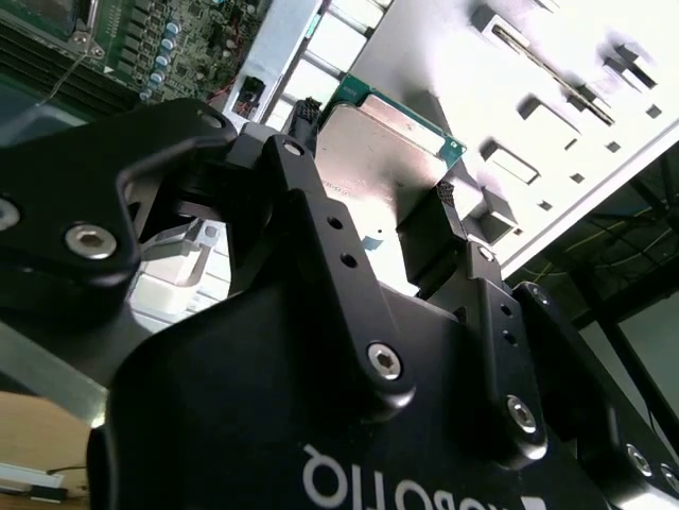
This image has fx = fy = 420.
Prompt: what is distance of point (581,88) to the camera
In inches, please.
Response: 13.6 in.

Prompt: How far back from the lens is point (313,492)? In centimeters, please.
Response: 5.6 cm.

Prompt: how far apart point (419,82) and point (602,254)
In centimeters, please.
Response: 158.3 cm.

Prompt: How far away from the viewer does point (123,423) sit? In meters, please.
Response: 0.055 m.

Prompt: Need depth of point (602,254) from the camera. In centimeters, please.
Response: 160.2 cm.

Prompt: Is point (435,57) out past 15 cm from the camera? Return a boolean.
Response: True

